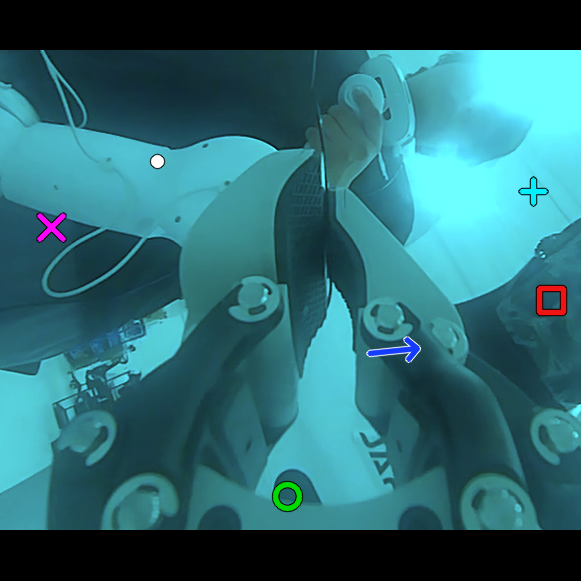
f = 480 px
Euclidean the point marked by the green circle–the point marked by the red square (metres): 0.25
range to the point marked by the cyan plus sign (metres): 4.99
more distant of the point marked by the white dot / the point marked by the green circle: point marked by the white dot
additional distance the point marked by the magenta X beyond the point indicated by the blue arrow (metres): 0.47
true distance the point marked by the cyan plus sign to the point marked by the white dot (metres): 5.46
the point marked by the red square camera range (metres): 0.38
